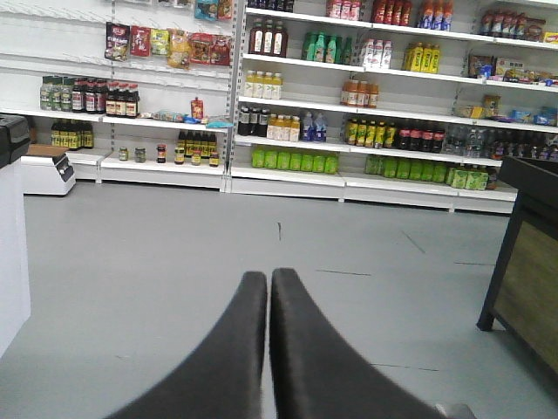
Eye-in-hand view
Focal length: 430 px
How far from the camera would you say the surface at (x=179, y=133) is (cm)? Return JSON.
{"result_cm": 344.7}
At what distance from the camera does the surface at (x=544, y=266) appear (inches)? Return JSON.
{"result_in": 63.7}
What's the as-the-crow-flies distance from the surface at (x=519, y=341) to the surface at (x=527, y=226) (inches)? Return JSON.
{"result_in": 18.5}
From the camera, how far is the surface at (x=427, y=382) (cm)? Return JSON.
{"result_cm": 159.8}
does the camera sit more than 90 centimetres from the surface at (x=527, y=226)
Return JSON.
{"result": true}
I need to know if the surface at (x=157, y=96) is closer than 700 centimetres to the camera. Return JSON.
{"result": true}
